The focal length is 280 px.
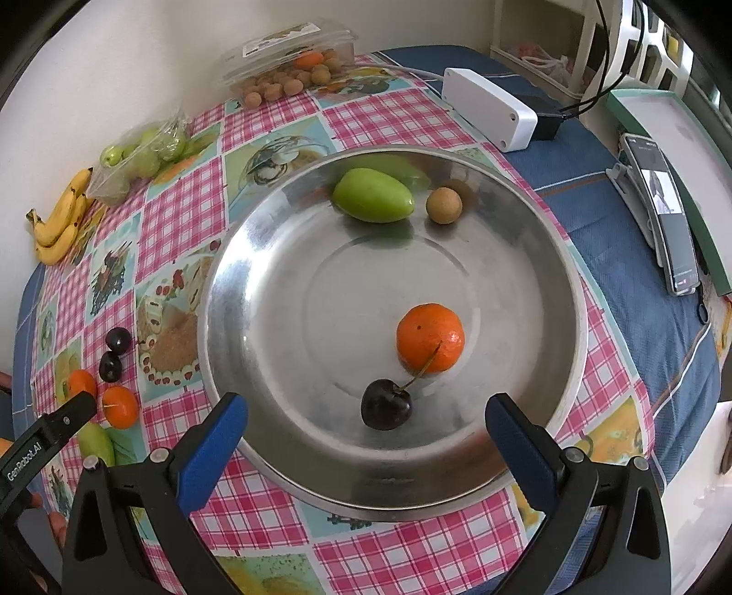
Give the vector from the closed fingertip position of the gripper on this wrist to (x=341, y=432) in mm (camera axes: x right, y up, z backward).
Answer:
(-14, -31, -22)

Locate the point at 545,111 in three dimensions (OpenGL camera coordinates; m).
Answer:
(0.178, 0.200, -0.179)

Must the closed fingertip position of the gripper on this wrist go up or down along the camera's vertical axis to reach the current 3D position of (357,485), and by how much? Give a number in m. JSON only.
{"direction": "down", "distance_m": 0.050}

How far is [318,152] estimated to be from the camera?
0.749ft

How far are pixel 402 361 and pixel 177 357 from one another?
16.8 centimetres

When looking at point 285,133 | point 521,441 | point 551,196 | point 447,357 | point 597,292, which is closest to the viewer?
point 521,441

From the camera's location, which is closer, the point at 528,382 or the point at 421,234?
the point at 528,382

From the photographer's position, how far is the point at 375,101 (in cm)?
24.7

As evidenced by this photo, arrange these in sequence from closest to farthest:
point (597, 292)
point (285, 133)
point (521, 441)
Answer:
point (521, 441) < point (597, 292) < point (285, 133)

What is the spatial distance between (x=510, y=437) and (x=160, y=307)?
262mm

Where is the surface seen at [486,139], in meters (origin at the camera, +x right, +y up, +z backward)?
(0.117, 0.169, -0.214)

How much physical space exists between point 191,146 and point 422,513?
456 millimetres

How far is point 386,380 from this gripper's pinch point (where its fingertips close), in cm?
1.8

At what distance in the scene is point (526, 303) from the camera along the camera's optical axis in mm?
156

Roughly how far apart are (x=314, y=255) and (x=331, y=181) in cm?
5.7

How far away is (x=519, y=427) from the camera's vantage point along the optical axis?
0.08 metres

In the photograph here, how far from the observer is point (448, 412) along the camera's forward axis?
147mm

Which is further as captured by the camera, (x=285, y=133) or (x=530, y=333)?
(x=285, y=133)

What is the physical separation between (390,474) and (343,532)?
0.05 metres

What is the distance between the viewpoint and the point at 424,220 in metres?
0.19

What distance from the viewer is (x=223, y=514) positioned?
0.14m

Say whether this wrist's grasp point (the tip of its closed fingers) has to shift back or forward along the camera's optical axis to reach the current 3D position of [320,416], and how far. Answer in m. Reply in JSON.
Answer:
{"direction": "forward", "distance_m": 0.026}

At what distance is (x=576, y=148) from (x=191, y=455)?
1.286ft

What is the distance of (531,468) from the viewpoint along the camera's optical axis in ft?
0.21

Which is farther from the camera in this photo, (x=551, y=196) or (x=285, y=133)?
(x=285, y=133)

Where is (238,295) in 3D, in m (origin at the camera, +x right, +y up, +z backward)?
(-0.084, 0.012, -0.172)

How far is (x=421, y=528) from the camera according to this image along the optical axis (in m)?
0.12
